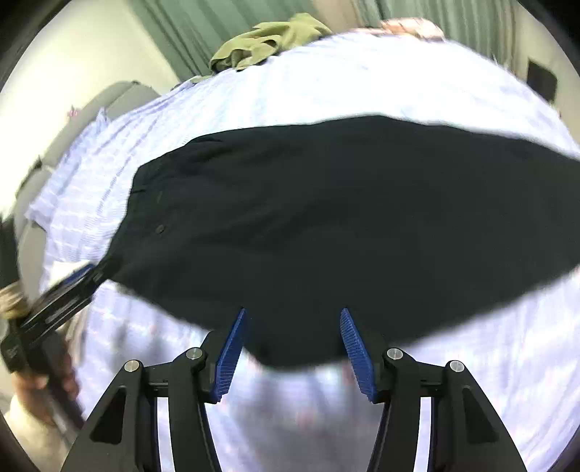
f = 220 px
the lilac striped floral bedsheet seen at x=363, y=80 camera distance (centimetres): 31
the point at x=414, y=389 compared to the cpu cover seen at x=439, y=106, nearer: Not found
